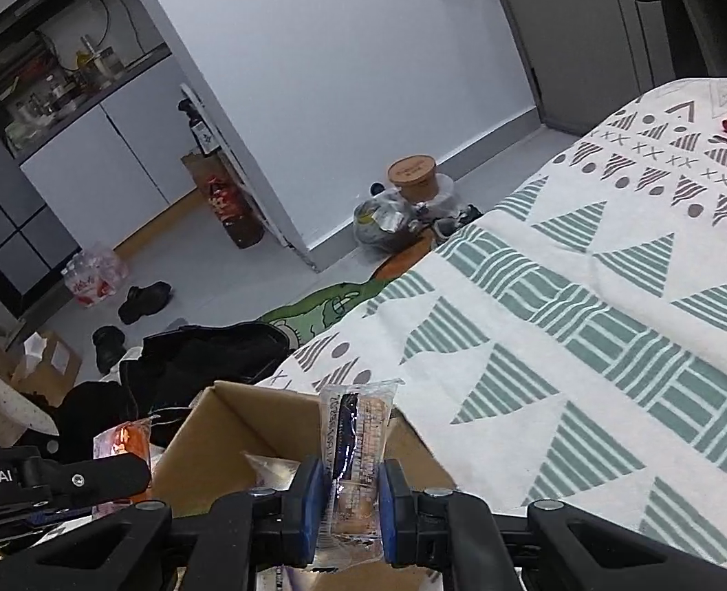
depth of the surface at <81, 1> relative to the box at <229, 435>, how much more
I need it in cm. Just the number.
183
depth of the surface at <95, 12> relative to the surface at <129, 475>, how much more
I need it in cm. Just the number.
209
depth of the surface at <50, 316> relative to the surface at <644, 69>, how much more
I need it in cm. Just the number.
123
